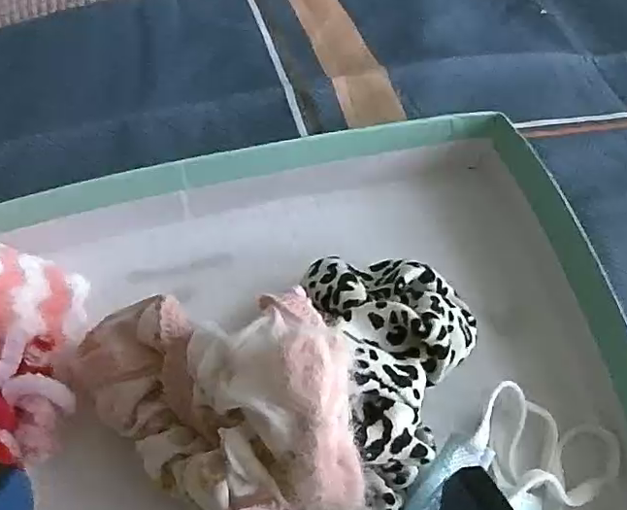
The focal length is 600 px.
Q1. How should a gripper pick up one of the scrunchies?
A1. Pinch a fold of fabric gently and lift.

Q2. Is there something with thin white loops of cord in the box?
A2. Yes, at the lower right.

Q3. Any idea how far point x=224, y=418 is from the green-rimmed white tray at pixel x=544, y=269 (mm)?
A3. 127mm.

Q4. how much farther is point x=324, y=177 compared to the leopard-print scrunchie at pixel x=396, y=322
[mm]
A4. 52mm.

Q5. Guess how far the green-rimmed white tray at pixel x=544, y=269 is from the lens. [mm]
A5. 201mm.

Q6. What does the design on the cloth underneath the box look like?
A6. Dark blue with white and tan stripes.

